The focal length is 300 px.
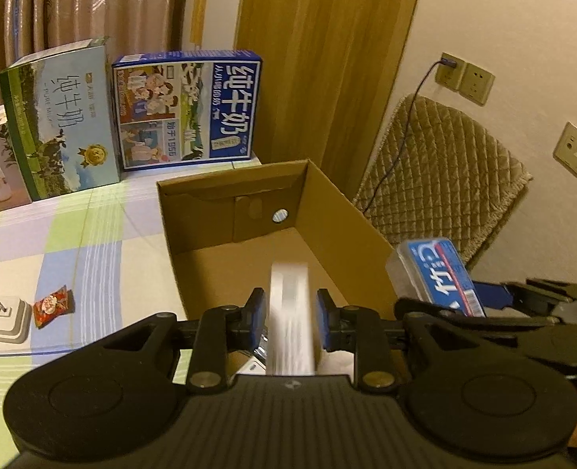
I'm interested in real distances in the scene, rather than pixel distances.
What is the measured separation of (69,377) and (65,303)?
0.345 m

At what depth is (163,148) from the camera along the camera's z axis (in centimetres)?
52.7

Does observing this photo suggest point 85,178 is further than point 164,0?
No

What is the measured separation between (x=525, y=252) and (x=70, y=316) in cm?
87.8

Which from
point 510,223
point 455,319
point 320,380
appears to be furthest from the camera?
point 510,223

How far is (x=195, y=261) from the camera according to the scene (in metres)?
0.403

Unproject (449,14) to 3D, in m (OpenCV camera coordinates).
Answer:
(0.419, -0.568, 0.522)

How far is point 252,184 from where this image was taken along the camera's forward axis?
38.1cm

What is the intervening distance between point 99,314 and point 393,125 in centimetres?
79.0

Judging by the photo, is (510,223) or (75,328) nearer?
(75,328)

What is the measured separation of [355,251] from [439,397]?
0.310 m

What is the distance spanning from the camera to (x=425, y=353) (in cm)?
6.9

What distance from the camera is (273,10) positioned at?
1.615 feet

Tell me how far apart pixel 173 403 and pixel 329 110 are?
31.56 inches

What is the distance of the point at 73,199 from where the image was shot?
17.48 inches

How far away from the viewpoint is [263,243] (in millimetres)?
450

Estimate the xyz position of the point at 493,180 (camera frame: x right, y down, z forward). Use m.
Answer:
(0.443, -0.111, 0.519)

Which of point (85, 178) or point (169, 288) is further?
point (85, 178)

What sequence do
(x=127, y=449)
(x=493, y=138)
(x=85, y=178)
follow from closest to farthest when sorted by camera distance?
(x=127, y=449) < (x=85, y=178) < (x=493, y=138)

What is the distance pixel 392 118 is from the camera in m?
0.739

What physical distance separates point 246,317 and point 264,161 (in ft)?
2.288

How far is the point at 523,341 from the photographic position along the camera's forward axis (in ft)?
0.291

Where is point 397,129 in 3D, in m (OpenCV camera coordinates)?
(0.296, -0.284, 0.731)
